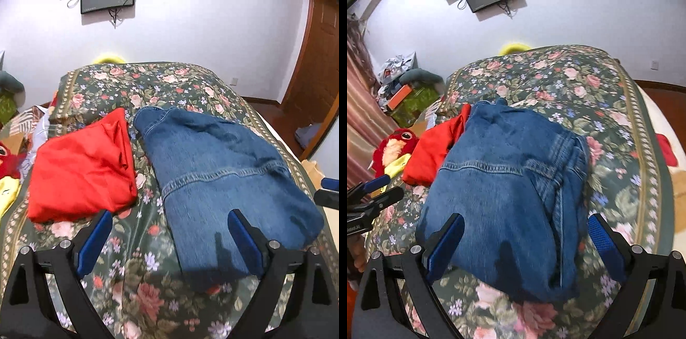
Which has more distance from the camera: the spot at pixel 412,147 or the spot at pixel 602,125? Answer: the spot at pixel 412,147
How far away does the spot at pixel 520,85 sit from the point where this was shot? Answer: 19.6 in
Nearer to camera: the spot at pixel 544,281, or the spot at pixel 639,169? Answer: the spot at pixel 544,281
Guess how far the spot at pixel 583,295 is from the lens. Answer: 5.3 in
the depth at the spot at pixel 627,170? Answer: 8.5 in
Q: distance between the spot at pixel 583,295 and the spot at pixel 544,281? Answer: 2.7 in
